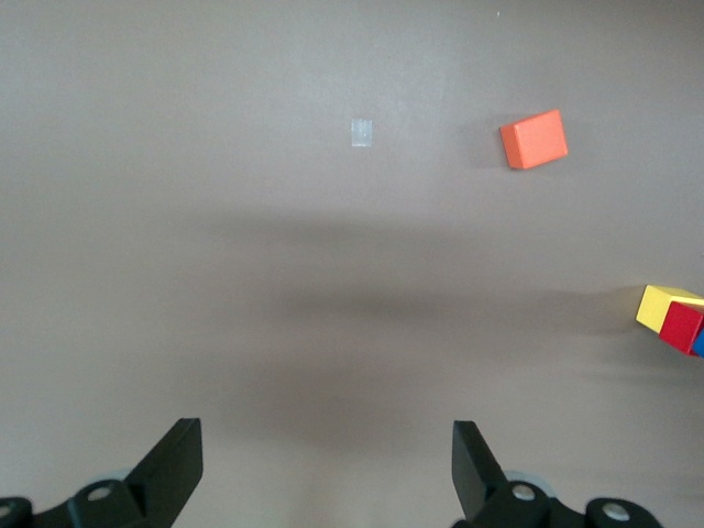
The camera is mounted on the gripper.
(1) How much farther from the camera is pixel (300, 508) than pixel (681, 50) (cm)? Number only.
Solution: 17.6
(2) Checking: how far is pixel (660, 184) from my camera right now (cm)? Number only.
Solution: 50.4
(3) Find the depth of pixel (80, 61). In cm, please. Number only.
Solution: 47.3
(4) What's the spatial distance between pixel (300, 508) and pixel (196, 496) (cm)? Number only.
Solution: 15.8
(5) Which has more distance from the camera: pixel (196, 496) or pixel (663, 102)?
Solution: pixel (196, 496)
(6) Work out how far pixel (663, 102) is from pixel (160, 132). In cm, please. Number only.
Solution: 57.8
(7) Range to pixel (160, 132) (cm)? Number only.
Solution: 49.3
